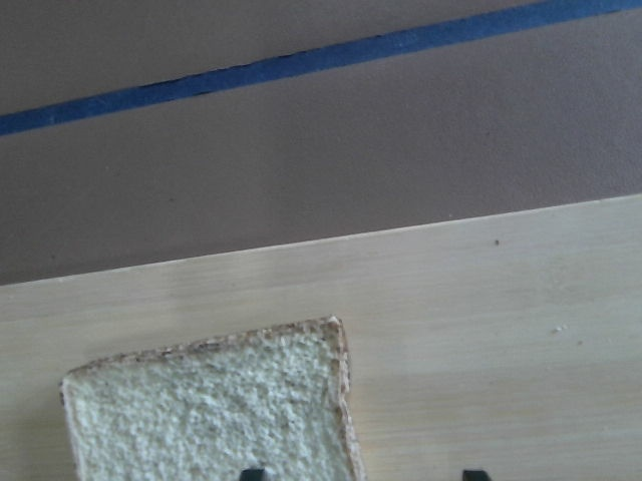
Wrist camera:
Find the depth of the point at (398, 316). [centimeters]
17.3
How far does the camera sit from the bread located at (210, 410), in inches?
6.9
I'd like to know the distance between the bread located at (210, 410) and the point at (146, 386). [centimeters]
2.7
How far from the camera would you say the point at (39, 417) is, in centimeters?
19.4
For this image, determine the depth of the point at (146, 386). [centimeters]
18.0
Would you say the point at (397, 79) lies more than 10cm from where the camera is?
yes
